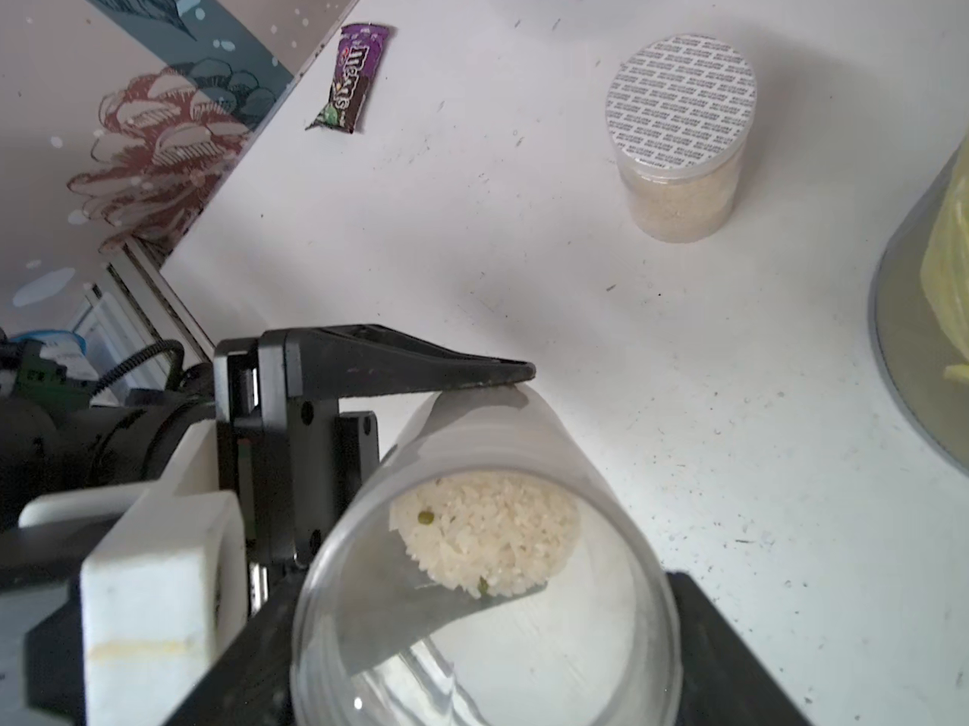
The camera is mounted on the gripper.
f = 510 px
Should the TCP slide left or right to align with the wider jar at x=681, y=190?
Right.
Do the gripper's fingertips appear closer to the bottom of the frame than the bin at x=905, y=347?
Yes.
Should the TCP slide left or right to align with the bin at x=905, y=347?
Right.
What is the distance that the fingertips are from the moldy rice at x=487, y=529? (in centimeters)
6.4 centimeters.
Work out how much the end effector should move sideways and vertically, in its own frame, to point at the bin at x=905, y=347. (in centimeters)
23.7 centimeters right and 6.1 centimeters down.
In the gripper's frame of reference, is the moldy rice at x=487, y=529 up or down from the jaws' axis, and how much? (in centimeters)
4.0 centimeters down.
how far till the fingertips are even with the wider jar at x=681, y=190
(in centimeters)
25.3 centimeters.
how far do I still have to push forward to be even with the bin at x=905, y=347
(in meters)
0.190 meters.
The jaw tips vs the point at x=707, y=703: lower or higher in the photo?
Higher.
